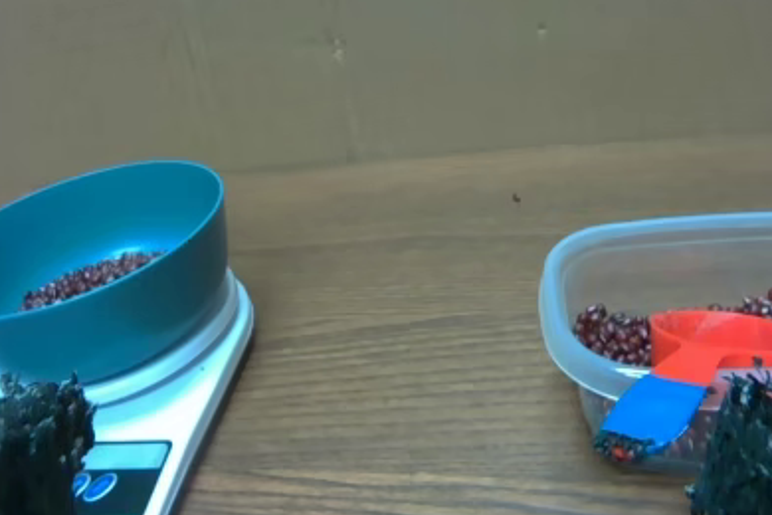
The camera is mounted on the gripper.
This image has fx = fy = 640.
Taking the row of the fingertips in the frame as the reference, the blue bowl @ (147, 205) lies above it.
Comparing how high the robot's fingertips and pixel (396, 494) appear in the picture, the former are higher.
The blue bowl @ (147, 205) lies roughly 38.8 cm from the fingertips.
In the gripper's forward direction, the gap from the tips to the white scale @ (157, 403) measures 18.9 cm.
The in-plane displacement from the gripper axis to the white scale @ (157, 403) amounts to 13.3 cm to the left and 17.8 cm down.
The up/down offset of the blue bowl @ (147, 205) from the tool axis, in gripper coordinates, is 12.6 cm down.
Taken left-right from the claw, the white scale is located 13.3 cm to the left.
